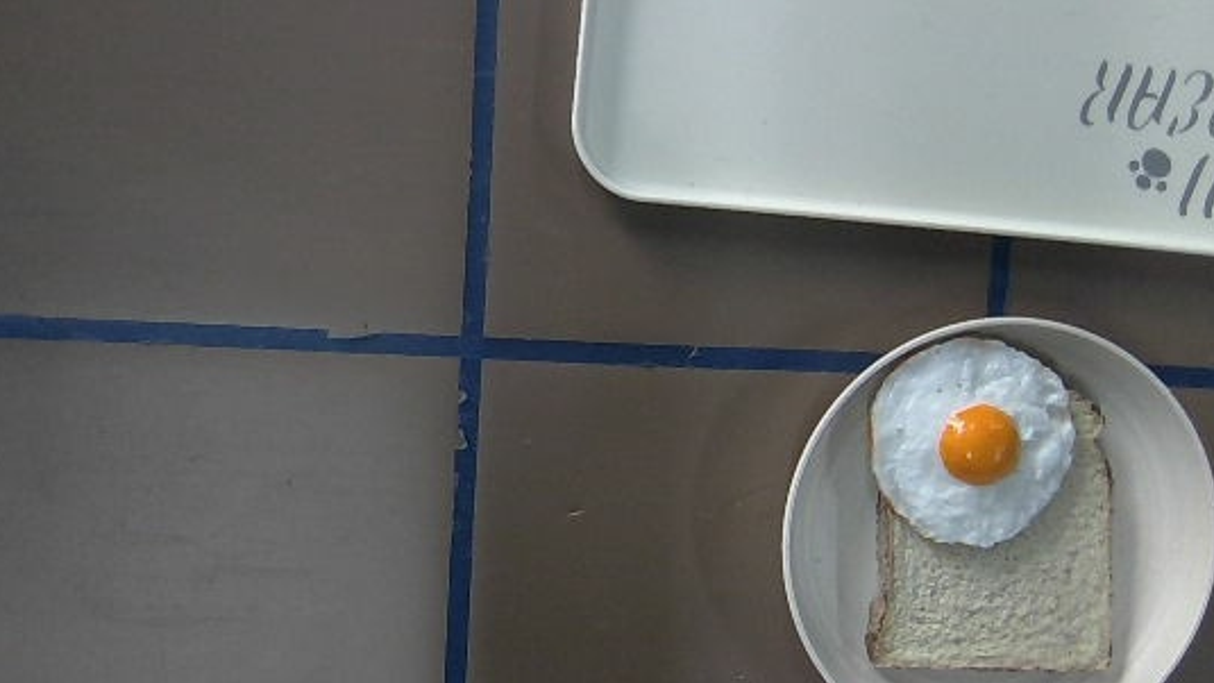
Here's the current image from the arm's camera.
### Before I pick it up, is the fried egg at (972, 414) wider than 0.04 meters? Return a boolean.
True

